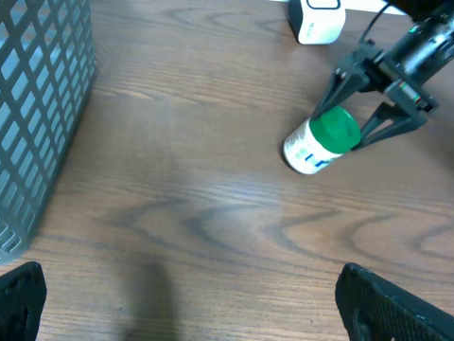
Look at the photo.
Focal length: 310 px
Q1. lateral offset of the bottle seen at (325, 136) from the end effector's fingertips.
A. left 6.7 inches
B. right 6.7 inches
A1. B.

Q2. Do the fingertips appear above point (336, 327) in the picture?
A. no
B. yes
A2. B.

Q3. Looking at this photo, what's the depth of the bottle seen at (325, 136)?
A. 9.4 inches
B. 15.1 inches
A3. B.

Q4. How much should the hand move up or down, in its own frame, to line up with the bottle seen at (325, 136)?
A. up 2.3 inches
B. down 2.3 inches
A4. B.

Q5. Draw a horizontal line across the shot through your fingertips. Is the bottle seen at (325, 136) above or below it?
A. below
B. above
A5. B.

